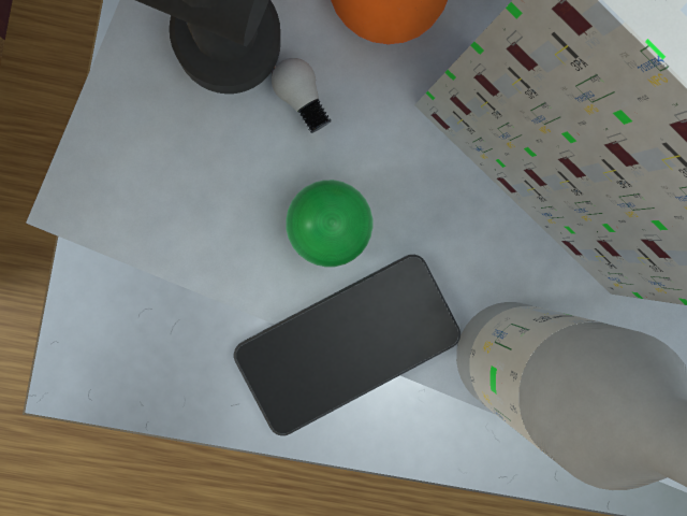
the ball at (329, 223) distance from viewpoint:
49.9 cm.
camera depth of the bulb at (300, 91):
52.8 cm.
estimated 3D distance, the bulb at (300, 91) to the surface at (67, 429):
83.3 cm.
